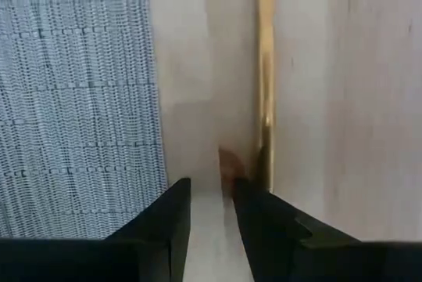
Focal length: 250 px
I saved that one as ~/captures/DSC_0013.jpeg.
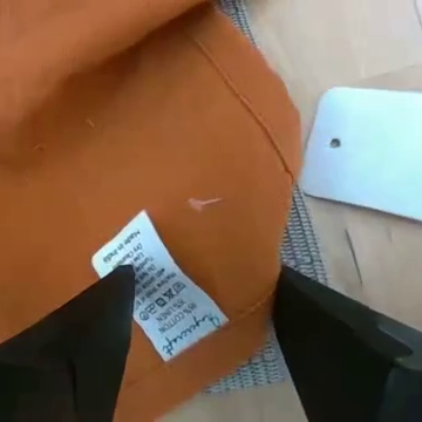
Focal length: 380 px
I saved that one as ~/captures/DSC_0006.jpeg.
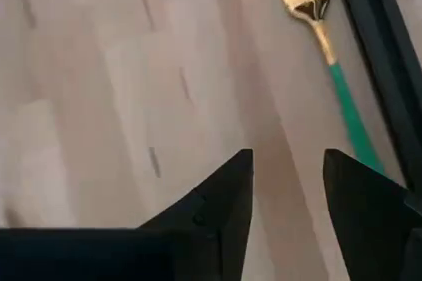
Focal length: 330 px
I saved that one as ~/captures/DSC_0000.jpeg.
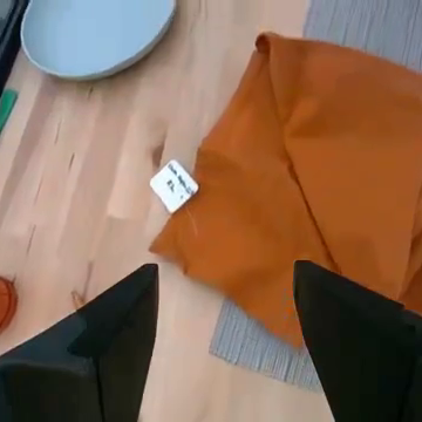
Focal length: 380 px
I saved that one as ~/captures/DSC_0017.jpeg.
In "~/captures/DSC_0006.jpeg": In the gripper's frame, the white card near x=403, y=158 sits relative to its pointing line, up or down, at 32 millimetres up.
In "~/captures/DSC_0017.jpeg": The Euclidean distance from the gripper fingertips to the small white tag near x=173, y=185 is 260 millimetres.
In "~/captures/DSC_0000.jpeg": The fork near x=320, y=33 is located 90 millimetres from the end effector's fingertips.
